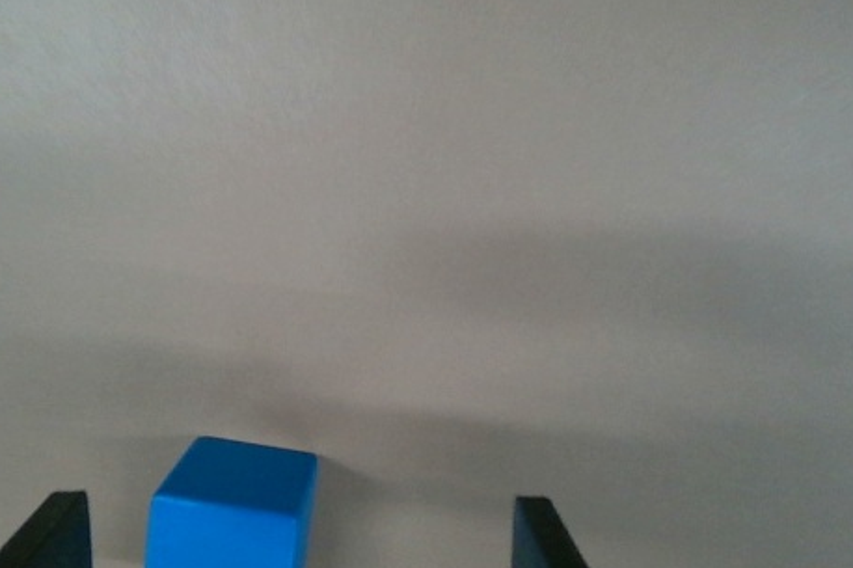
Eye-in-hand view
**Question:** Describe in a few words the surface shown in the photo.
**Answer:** A plain, greyish-beige flat surface

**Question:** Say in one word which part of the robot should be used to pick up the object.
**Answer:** Gripper

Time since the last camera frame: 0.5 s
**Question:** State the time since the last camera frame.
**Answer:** The time since the last camera frame is 0.5 s.

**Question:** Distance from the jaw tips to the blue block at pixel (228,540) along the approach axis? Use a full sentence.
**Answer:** The approach depth from the fingertips to the blue block at pixel (228,540) is about 5.8 cm.

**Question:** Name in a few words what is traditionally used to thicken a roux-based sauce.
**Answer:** Flour cooked in fat

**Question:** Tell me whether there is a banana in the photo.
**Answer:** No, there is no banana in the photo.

